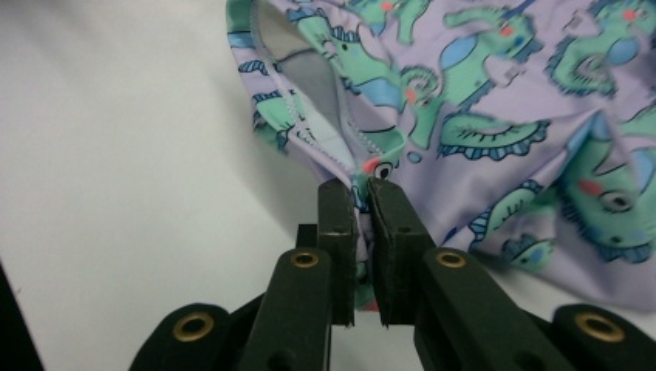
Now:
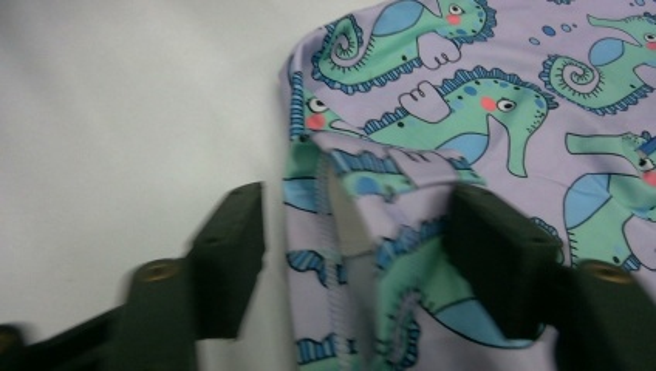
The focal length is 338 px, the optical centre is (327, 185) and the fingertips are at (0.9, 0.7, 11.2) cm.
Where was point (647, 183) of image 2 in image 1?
[503, 34]
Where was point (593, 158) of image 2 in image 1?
[464, 27]
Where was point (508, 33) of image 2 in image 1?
out of view
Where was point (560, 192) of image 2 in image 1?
[438, 50]
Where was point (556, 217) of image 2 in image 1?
[434, 65]
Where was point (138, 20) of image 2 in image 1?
out of view
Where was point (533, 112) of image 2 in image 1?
[417, 6]
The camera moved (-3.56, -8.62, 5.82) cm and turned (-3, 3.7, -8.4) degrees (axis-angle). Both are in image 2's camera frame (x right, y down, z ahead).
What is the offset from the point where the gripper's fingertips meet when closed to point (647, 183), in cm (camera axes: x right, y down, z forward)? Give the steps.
Same point in image 1: (503, 34)
Lens distortion: small
Corrected for the turn = (503, 34) rotated by (3, -3.7, 8.4) degrees = (501, 44)
Parallax in x = 501 − 647 = -146 px
Pixels from centre = 501 − 327 = 174 px
Depth = (focal length × move right − pixels from centre × move ahead) / parallax = (338 × (-3.56) − 174 × 5.82) / (-146) = (-1203.28 − 1012.68) / (-146) = -2215.96 / (-146) = 15.2 cm
Right of the camera ≈ 14.6 cm
Down from the camera ≈ -0.1 cm
From the fingertips = (right, down, depth) − fingertips = (14.6, -0.1, 15.2) − (0.9, 0.7, 11.2) = (13.7, -0.8, 4.0) cm
Between the fingers? no
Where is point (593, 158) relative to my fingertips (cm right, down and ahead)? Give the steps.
Same point in image 1: (464, 27)
Lens distortion: small
Corrected for the turn = (464, 27) rotated by (3, -3.7, 8.4) degrees = (465, 30)
Parallax in x = 465 − 593 = -128 px
Pixels from centre = 465 − 327 = 138 px
Depth = (focal length × move right − pixels from centre × move ahead) / parallax = (338 × (-3.56) − 138 × 5.82) / (-128) = (-1203.28 − 803.16) / (-128) = -2006.44 / (-128) = 15.7 cm
Right of the camera = (x − centre x) × depth / focal length = (593 − 327) × 15.7 / 338 = 12.4 cm
Down from the camera = (y − centre y) × depth / focal length = (158 − 185) × 15.7 / 338 = -1.3 cm
From the fingertips = (right, down, depth) − fingertips = (12.4, -1.3, 15.7) − (0.9, 0.7, 11.2) = (11.5, -2.0, 4.5) cm
Between the fingers? no
